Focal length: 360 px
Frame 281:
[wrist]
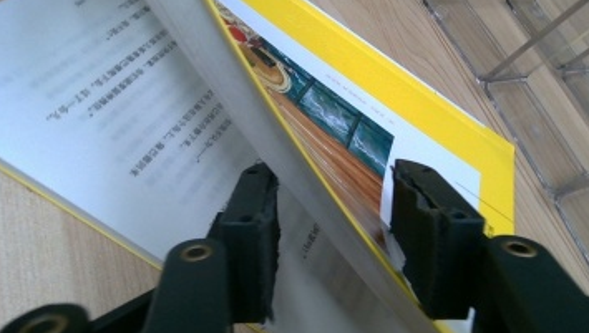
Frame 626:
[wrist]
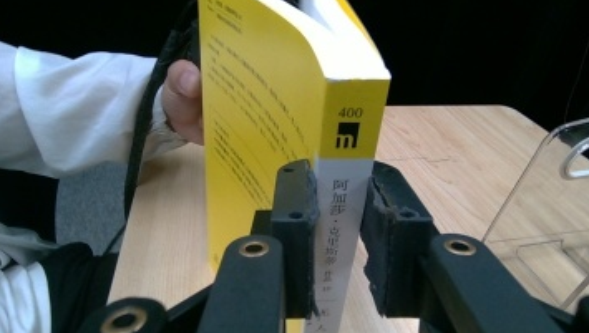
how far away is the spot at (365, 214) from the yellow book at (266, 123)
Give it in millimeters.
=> 66 mm.
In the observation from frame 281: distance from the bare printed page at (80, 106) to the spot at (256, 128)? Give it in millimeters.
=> 81 mm.
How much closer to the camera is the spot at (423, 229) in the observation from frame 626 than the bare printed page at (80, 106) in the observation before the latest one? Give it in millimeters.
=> 64 mm.
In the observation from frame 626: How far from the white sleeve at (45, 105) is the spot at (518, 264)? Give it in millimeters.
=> 455 mm.
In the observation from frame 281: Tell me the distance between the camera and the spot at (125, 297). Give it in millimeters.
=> 117 mm.
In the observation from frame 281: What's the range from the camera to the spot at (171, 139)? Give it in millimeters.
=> 145 mm.
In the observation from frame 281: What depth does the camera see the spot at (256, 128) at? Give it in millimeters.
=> 101 mm.
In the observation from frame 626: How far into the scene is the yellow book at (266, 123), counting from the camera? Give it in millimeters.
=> 145 mm.
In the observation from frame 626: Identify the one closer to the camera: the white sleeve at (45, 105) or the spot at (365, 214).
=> The spot at (365, 214).
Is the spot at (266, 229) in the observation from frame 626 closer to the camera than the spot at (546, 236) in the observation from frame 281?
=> Yep.
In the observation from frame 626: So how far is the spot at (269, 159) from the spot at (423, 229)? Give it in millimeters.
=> 89 mm.
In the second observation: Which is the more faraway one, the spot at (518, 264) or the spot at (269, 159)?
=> The spot at (518, 264).
